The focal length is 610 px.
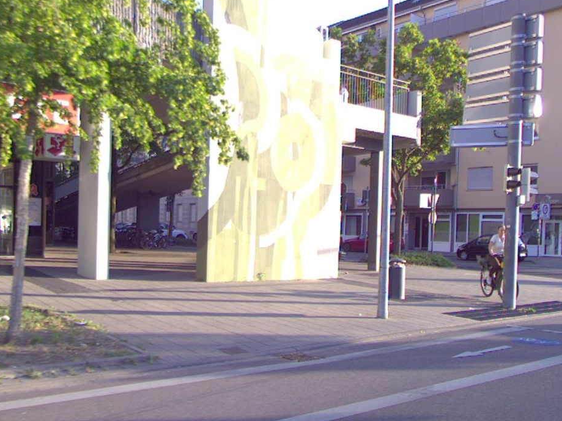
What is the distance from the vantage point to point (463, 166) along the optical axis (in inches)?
1628

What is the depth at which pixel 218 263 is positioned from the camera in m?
15.6

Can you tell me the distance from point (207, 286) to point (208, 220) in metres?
2.03

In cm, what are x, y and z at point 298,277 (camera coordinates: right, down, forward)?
(45, 182, 1730)

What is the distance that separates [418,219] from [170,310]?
36438mm

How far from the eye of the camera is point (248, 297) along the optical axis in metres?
12.6

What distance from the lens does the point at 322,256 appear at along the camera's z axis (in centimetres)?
1803

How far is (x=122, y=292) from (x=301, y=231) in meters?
6.60

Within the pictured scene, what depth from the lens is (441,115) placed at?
76.0 feet

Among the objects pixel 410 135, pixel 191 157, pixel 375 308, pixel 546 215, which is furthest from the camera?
pixel 546 215

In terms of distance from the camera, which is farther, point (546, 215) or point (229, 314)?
point (546, 215)

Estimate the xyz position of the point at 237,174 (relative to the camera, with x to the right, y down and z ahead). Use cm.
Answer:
(-116, -91, 1591)

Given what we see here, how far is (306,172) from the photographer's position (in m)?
17.6

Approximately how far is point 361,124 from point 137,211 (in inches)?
620

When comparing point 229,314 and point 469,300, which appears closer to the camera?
point 229,314

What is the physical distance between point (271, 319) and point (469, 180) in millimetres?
33338

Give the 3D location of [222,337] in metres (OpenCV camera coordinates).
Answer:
(-0.85, 1.75, 8.58)

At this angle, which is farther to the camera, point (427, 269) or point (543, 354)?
point (427, 269)

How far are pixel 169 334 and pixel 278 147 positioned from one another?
920 centimetres

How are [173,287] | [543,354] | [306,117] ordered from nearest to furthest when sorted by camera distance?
[543,354]
[173,287]
[306,117]

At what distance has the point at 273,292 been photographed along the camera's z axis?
541 inches

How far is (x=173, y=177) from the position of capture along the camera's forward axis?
97.6ft

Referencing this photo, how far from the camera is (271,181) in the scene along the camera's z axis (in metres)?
16.7
